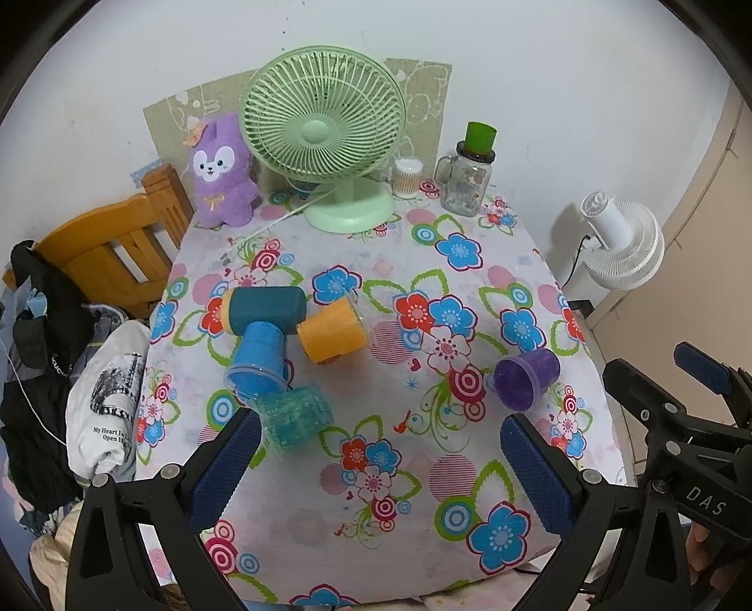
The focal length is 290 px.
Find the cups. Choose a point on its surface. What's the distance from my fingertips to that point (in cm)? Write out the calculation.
Where the fingertips would meet: pixel (378, 402), depth ≈ 13.1 cm
Cups: pixel (332, 332), depth ≈ 32.4 cm
Ahead = object depth - fingertip depth = 32.4 - 13.1 = 19.3 cm
Right of the fingertips ≈ -5.2 cm
Down from the fingertips ≈ -2.9 cm
Straight-line distance = sqrt(ahead^2 + right^2 + down^2) = sqrt(19.3^2 + (-5.2)^2 + (-2.9)^2) = 20.2 cm
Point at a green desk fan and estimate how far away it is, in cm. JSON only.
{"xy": [325, 137], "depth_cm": 29.0}
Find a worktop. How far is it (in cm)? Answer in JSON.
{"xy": [517, 263], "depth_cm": 47.2}
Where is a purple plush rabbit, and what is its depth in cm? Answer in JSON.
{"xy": [221, 174], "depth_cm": 40.6}
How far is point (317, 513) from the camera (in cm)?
27.0
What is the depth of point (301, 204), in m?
0.532
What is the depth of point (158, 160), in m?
0.399
